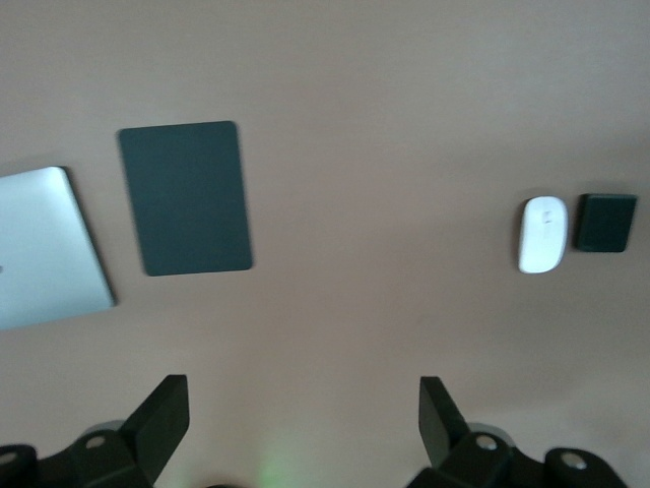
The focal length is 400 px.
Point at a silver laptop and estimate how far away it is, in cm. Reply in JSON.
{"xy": [53, 280], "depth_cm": 56.7}
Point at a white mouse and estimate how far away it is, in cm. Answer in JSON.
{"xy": [544, 223], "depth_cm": 54.6}
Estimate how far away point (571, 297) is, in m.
0.603
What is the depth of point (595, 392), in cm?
65.1
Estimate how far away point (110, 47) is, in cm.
49.5
